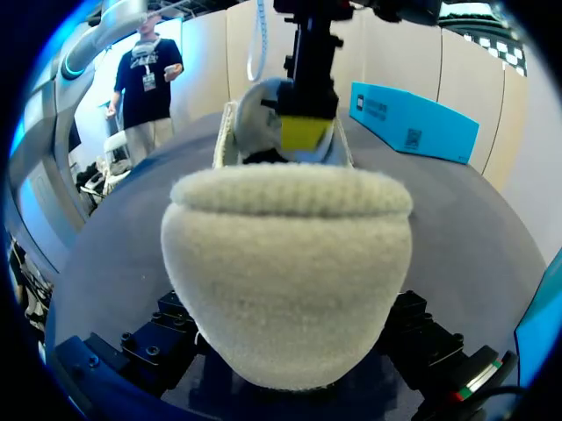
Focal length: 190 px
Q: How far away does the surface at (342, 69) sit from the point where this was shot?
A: 123.3 cm
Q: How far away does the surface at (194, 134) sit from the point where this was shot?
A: 47.1 cm
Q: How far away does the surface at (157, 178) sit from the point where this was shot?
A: 27.4 cm
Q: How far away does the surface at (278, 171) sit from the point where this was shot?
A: 4.0 cm
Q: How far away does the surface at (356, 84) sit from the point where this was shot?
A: 48.3 cm
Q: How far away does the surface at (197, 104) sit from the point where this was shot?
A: 152.9 cm
